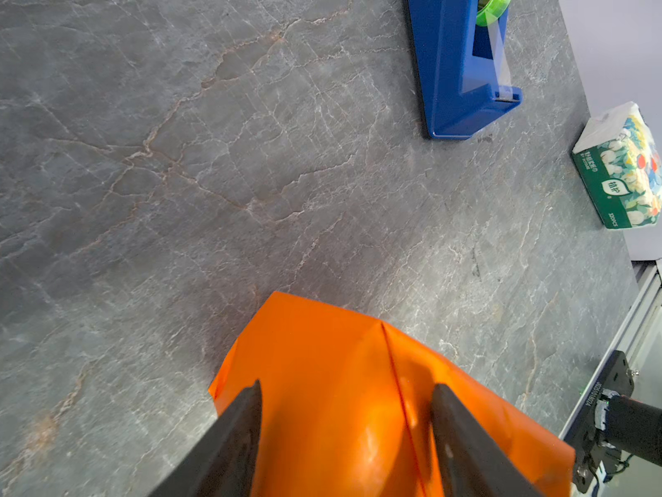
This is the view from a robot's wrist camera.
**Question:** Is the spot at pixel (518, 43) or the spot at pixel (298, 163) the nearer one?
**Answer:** The spot at pixel (298, 163).

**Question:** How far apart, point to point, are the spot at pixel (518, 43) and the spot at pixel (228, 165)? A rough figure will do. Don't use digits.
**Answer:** Forty centimetres.

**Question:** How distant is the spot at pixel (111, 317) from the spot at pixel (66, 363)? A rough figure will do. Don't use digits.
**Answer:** Three centimetres.

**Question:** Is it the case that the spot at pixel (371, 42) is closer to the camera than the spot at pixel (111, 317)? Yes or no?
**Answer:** No.

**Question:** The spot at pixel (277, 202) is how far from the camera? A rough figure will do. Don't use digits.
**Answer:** Twenty-one centimetres.

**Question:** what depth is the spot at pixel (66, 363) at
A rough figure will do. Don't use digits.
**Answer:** Sixteen centimetres.

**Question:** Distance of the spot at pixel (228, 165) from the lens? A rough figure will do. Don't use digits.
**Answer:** Nineteen centimetres.

